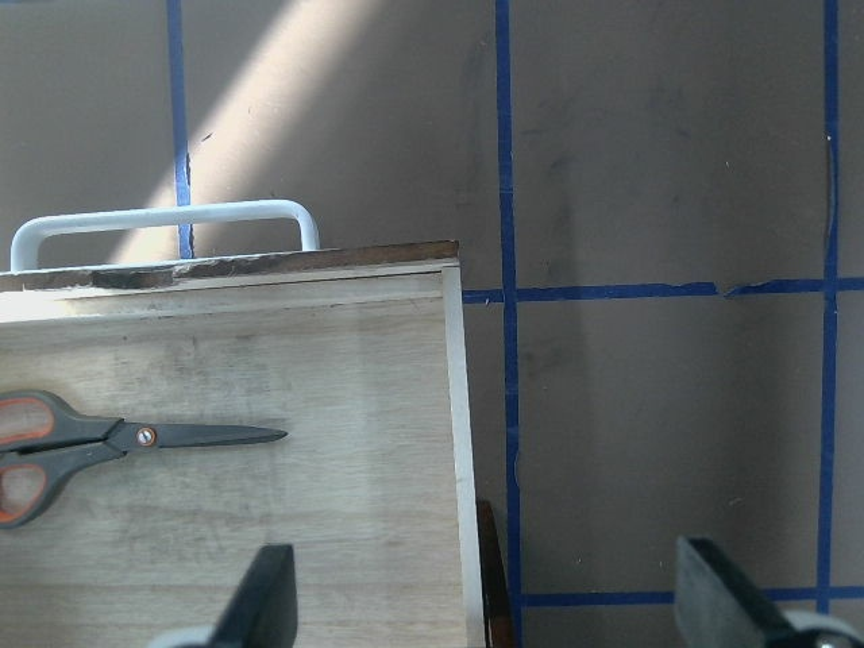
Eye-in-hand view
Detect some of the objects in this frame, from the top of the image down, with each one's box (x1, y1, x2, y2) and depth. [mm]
- wooden drawer: [0, 243, 483, 648]; 362 mm
- black scissors: [0, 390, 286, 529]; 356 mm

